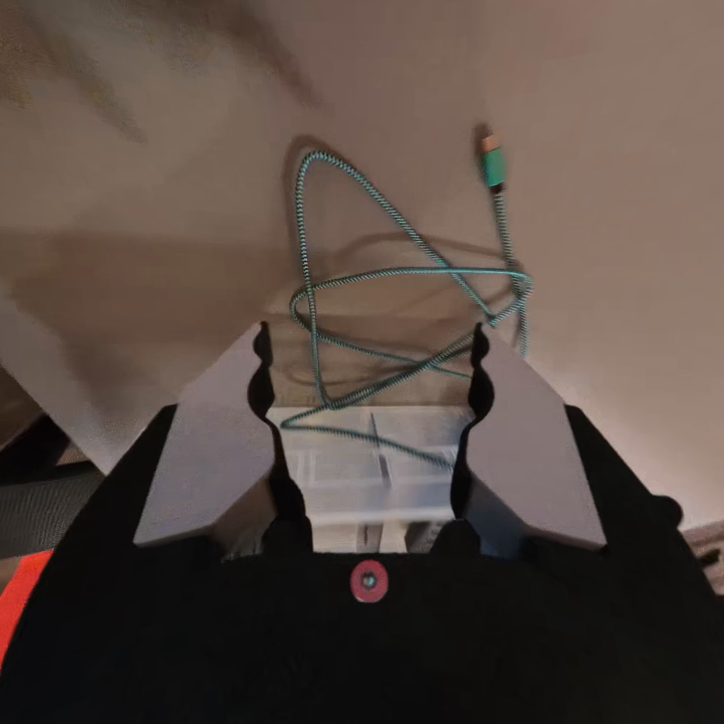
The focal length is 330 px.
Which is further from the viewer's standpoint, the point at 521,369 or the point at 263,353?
the point at 263,353

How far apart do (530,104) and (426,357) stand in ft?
0.523

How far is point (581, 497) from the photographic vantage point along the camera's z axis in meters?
0.065

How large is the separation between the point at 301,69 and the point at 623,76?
0.168 m

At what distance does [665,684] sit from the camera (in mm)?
43

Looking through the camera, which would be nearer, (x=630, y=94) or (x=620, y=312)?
(x=630, y=94)

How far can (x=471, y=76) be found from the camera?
162 mm

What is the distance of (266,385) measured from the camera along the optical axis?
0.108 m

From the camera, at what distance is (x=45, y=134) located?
160 millimetres

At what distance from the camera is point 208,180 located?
175mm

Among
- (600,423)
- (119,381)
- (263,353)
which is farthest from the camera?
(600,423)

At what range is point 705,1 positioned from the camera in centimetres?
15.4

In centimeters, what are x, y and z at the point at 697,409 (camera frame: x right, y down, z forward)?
(31.4, 4.4, 30.2)

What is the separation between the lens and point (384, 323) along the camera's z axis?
0.747ft

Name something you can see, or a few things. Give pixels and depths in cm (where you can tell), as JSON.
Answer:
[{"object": "table", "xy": [576, 84], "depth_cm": 16.7}, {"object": "cable", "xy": [406, 271]}, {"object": "plug", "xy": [493, 165], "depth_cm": 17.7}]

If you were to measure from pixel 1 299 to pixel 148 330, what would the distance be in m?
0.076

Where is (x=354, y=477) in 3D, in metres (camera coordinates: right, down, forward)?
(-0.004, 0.067, 0.194)

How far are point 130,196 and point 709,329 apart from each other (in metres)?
0.413
